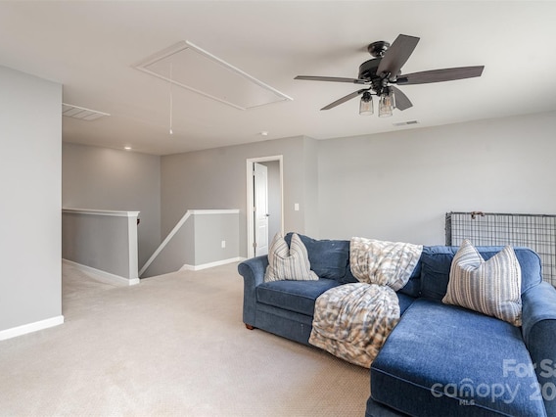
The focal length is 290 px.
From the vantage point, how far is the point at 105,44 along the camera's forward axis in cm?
228

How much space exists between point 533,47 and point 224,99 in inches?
112

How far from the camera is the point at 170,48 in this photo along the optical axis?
2.30 metres

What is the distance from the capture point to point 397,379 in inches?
51.2

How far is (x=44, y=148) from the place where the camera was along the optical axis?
2.89 metres

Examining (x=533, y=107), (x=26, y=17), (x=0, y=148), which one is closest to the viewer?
(x=26, y=17)

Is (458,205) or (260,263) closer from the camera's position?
(260,263)

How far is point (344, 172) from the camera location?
212 inches

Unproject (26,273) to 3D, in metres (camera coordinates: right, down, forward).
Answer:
(-2.29, 0.60, 2.80)

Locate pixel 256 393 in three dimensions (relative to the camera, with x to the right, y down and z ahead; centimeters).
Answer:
(-13, 115, 184)

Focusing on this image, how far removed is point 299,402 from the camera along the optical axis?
1738 millimetres

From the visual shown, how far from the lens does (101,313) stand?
321 cm

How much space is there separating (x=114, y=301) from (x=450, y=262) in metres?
3.65

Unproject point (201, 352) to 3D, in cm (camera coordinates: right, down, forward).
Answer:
(-60, 113, 233)

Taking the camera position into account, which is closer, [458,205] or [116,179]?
[458,205]

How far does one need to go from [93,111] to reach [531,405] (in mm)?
4828

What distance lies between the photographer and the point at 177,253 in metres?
5.41

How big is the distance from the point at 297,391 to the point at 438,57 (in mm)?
2710

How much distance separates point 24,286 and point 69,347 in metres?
0.81

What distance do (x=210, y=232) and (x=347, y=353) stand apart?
387 cm

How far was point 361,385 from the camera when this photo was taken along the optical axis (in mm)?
1889

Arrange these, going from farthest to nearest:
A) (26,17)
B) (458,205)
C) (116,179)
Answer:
(116,179) → (458,205) → (26,17)

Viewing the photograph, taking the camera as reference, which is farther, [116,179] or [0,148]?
[116,179]
